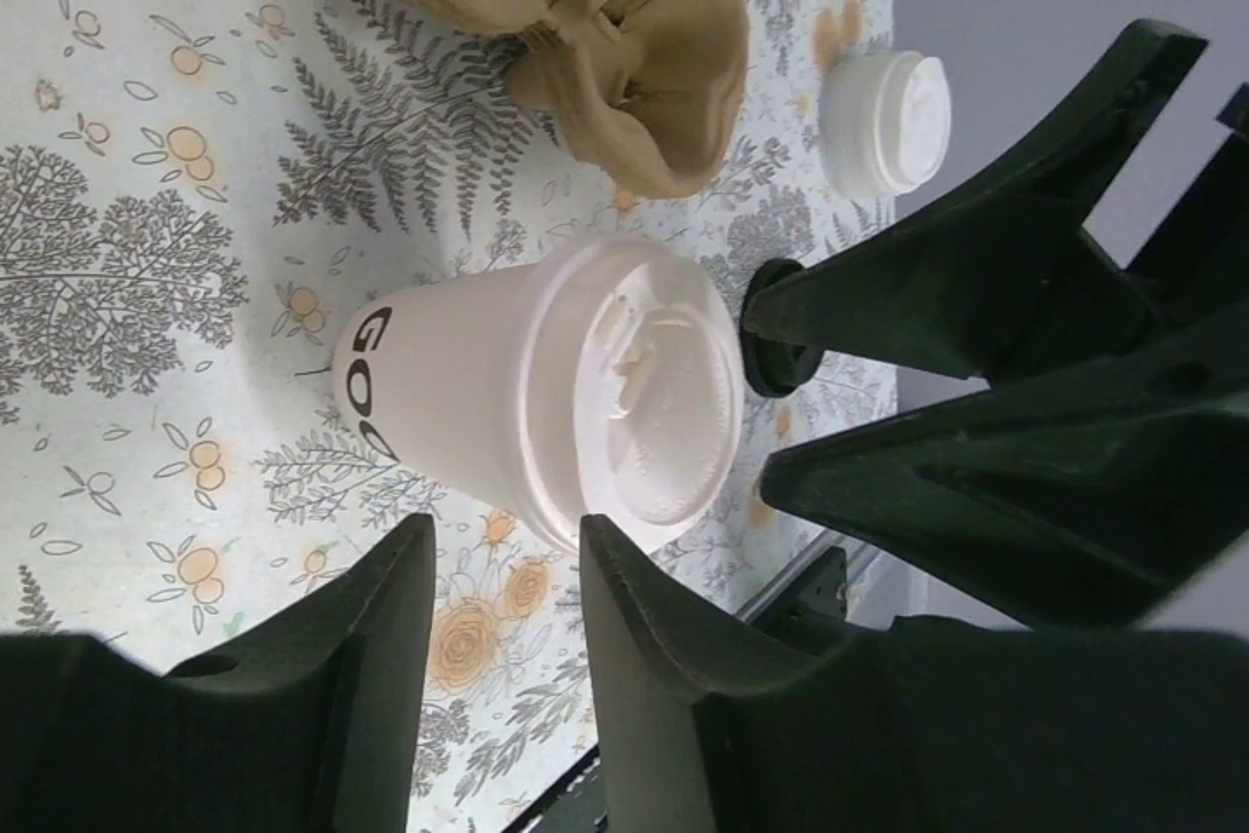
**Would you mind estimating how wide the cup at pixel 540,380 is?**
68 mm.

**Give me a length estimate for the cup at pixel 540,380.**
137 mm.

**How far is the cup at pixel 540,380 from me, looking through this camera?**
174 mm.

